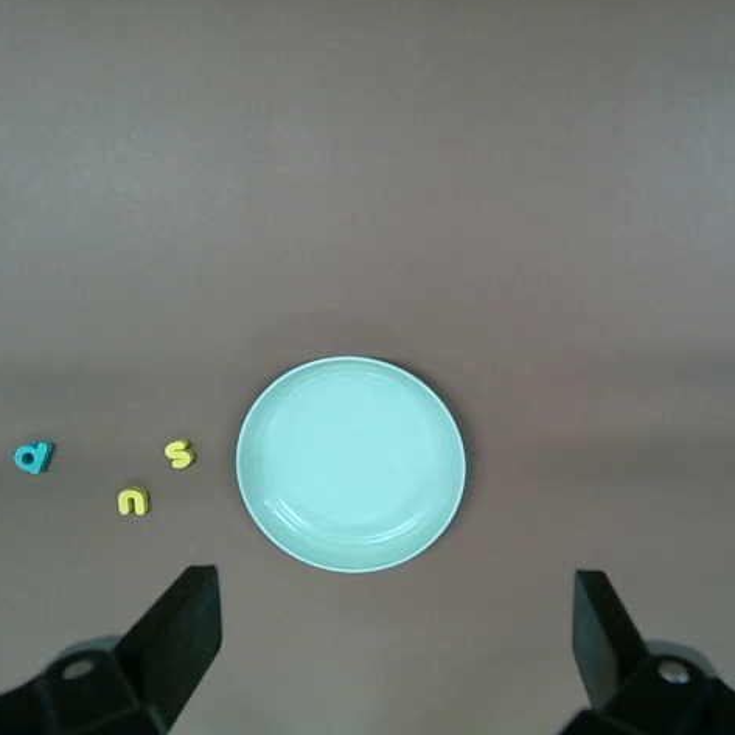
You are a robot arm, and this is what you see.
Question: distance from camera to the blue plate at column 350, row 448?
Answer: about 538 millimetres

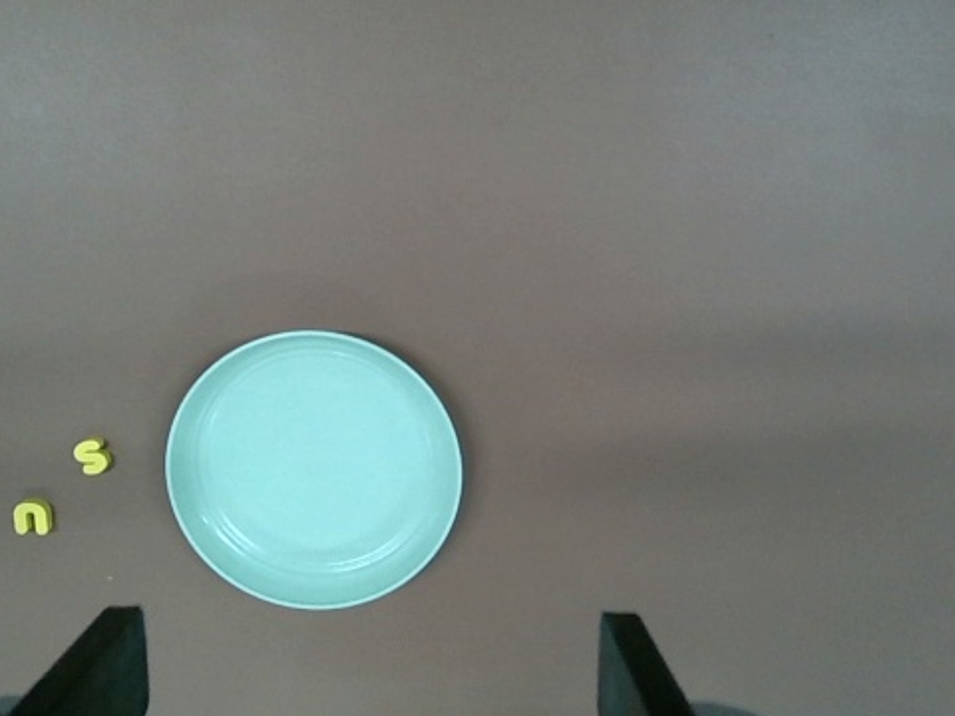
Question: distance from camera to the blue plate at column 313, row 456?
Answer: about 534 millimetres

